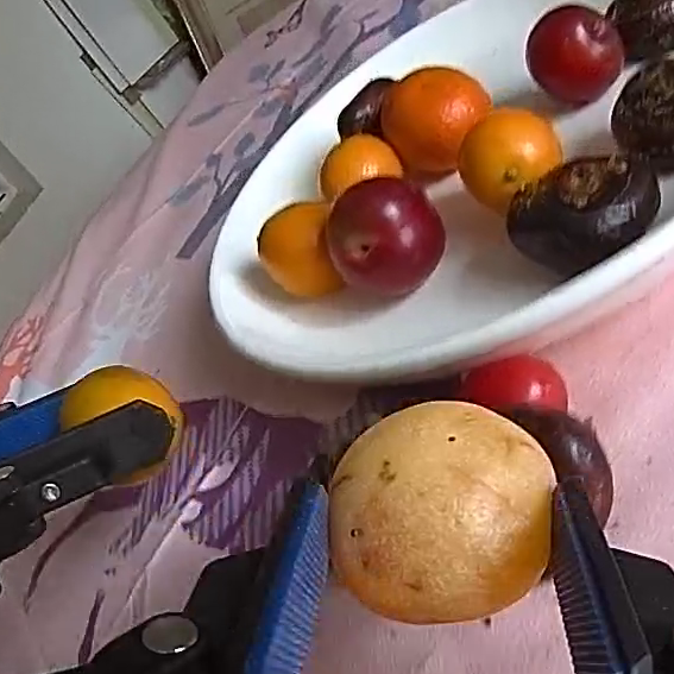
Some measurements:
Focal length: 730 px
1. Hey, can you tell me if the red fruit at pixel 386,240 is narrower than 0.1 m?
Yes.
2. What horizontal direction, left or right, takes the red fruit at pixel 386,240 to the chestnut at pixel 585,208 in this picture?
Right.
3. how far and which way, in camera directions (left/right, up/down, forward/back), is the white plate at pixel 485,268 from the red fruit at pixel 386,240?
0.032 m to the right; 0.008 m down; 0.010 m forward.
